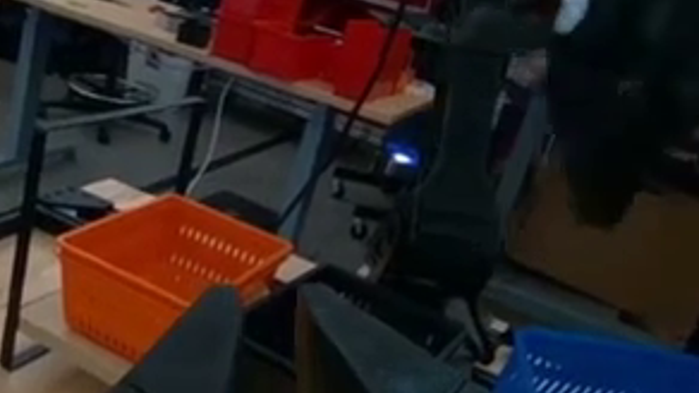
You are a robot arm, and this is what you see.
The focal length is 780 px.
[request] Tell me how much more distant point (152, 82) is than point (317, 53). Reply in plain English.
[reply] The distance from the camera to point (152, 82) minus the distance to point (317, 53) comes out to 6.7 ft.
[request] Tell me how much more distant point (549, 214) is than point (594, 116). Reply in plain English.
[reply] The distance from the camera to point (549, 214) minus the distance to point (594, 116) comes out to 6.7 ft.
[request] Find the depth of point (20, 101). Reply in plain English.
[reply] The z-distance from the camera to point (20, 101) is 9.6 ft.
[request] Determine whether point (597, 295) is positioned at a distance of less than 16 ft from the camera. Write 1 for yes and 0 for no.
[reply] 1
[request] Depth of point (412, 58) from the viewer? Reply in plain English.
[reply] The image puts point (412, 58) at a depth of 8.5 ft.
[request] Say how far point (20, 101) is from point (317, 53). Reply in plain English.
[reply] Point (20, 101) and point (317, 53) are 4.6 ft apart.
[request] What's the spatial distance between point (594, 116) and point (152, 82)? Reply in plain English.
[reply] Point (152, 82) lies at a distance from point (594, 116) of about 13.4 ft.
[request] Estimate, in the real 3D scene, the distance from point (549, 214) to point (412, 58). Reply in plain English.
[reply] The actual distance between point (549, 214) and point (412, 58) is close to 2.1 ft.
